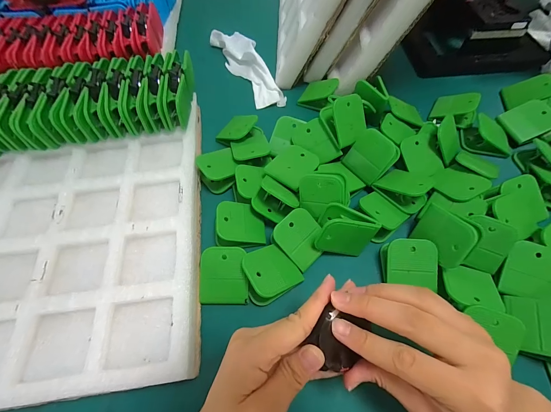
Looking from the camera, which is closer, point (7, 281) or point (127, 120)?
point (7, 281)

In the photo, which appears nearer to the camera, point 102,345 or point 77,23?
point 102,345

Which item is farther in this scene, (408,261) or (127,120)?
(127,120)

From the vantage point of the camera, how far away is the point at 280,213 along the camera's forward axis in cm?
30.7

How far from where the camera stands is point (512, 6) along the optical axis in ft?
1.324

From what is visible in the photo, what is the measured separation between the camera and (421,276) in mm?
268

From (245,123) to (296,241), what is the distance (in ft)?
0.578

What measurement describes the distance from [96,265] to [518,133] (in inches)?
20.22

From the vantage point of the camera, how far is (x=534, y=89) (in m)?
0.376

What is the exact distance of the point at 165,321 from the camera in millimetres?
239

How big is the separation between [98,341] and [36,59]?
38.6cm

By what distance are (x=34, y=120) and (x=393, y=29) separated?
16.74 inches

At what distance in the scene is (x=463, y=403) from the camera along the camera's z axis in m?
0.147

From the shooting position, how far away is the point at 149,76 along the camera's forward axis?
0.333 metres

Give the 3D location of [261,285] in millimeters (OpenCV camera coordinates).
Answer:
(-13, 74, 254)

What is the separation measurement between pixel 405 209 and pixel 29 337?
382 mm

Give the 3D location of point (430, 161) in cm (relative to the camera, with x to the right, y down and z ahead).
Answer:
(19.0, -5.5, 33.7)

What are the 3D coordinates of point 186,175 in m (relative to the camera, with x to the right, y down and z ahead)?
(-0.103, -0.035, 0.317)

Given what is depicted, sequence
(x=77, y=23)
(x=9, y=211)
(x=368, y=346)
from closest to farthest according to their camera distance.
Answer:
(x=368, y=346) → (x=9, y=211) → (x=77, y=23)

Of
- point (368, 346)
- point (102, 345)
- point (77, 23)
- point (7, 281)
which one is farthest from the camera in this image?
point (77, 23)

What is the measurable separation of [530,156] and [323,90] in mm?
278

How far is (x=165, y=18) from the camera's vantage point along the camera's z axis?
18.95 inches

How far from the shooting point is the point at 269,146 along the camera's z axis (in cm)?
35.0
